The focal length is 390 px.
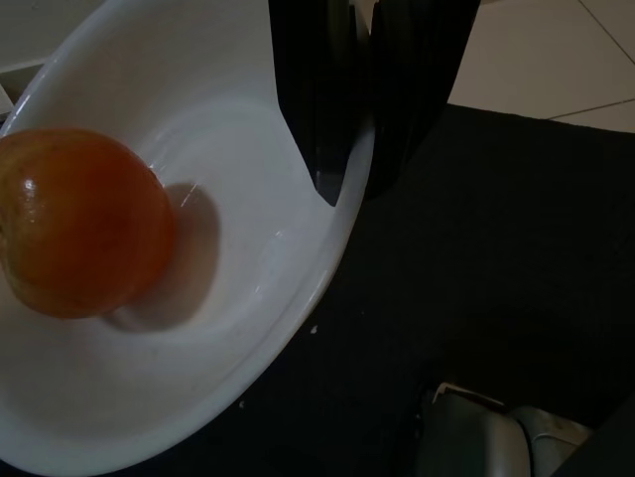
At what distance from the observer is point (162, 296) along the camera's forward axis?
0.145 m

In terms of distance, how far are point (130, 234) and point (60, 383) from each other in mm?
58

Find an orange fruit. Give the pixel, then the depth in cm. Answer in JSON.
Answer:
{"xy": [83, 224], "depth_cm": 11.9}

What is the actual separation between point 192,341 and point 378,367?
0.844ft

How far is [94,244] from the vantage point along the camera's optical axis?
0.121m

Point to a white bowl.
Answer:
(179,389)

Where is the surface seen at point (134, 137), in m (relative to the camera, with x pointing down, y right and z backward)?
(-0.049, -0.084, -0.178)

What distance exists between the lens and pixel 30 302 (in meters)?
0.121

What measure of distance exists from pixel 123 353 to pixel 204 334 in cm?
3.4

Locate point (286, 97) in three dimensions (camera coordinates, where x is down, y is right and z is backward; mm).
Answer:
(-27, -6, -71)

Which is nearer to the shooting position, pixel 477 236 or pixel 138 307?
pixel 138 307

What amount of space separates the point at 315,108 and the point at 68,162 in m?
0.092

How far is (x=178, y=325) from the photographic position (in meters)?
0.140

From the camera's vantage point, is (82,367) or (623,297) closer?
(82,367)

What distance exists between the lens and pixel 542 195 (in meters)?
0.439

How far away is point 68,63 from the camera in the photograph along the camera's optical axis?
0.168 metres

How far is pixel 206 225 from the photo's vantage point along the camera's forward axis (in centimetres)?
14.9

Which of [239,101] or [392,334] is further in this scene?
[392,334]

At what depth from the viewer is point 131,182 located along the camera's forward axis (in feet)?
0.428
